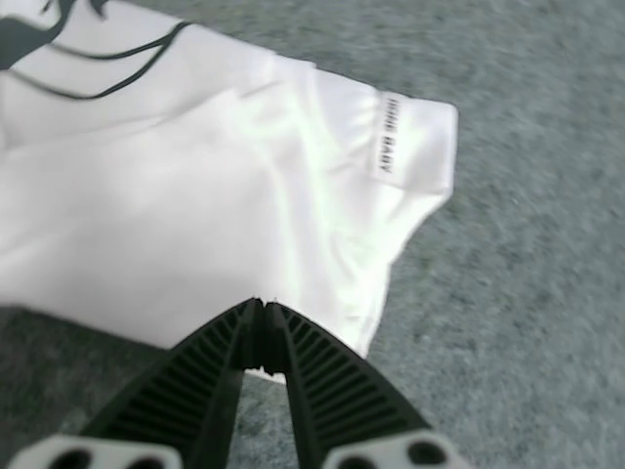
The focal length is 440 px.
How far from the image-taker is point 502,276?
7.01 inches

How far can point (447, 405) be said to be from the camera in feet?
0.539

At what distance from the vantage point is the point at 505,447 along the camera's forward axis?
0.529 ft

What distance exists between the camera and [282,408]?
15.7 cm

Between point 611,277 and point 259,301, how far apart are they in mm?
148

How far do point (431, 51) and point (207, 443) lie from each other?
189mm

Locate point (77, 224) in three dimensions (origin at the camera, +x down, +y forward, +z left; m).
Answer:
(-0.004, 0.147, 0.080)

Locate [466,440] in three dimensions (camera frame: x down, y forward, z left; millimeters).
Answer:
(75, 161, -53)

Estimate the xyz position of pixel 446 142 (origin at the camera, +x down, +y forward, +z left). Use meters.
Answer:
(-0.039, 0.185, -0.053)

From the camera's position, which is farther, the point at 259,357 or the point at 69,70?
the point at 69,70

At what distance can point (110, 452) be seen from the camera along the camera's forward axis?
0.230 ft

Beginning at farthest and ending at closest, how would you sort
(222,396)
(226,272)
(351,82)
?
(351,82) → (226,272) → (222,396)

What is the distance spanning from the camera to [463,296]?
17.5 cm

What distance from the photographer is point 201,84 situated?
0.178 m

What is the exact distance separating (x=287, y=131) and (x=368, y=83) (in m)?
0.056

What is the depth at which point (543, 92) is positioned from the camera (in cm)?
20.1

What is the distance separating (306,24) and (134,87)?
0.083m

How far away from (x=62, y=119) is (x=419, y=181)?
146mm

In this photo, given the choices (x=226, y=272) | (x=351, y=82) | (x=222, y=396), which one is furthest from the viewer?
(x=351, y=82)

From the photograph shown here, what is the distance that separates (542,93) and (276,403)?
0.176 metres

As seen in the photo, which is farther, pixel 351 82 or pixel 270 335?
pixel 351 82

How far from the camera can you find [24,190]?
0.495 feet

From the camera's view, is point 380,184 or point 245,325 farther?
point 380,184
